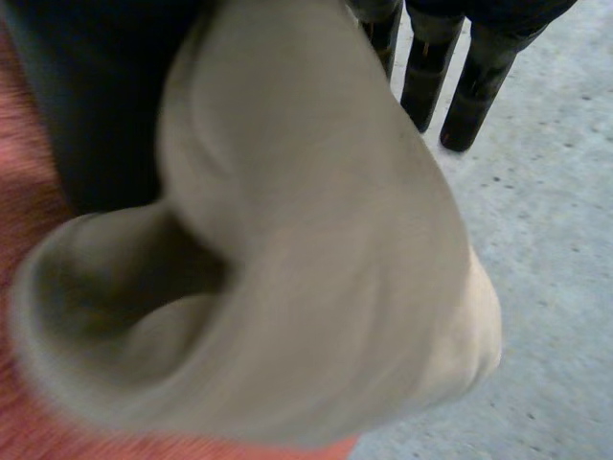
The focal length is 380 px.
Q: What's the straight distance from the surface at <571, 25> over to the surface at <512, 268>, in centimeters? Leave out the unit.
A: 36.5
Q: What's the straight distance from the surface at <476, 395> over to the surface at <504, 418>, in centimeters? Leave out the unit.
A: 4.5
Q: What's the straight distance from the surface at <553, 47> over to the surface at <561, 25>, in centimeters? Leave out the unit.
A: 3.6
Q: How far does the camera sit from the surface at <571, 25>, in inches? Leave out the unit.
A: 21.3
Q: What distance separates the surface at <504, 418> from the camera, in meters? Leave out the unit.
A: 0.495
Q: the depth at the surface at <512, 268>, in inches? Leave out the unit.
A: 20.2
